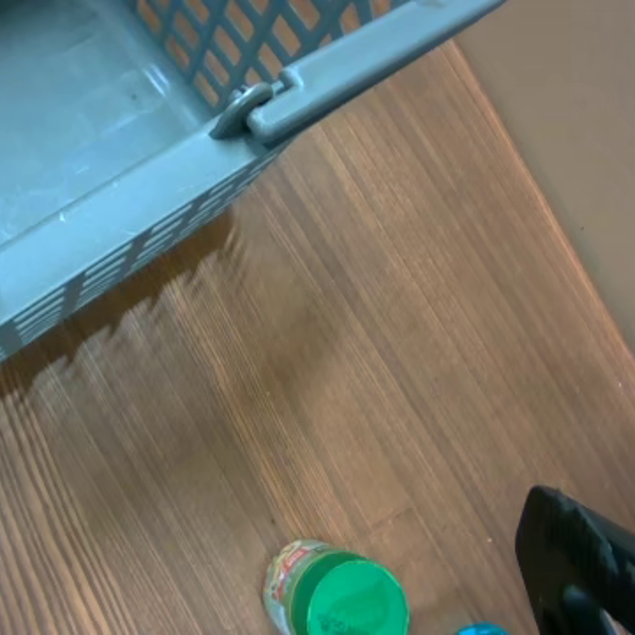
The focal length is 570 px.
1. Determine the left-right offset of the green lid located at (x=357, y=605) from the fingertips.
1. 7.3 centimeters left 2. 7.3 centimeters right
2
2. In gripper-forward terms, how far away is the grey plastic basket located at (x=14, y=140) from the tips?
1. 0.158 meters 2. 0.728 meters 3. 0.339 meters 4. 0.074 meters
3
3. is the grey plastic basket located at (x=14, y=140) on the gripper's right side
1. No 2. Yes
1
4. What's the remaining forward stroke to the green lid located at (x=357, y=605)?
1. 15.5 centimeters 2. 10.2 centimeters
1
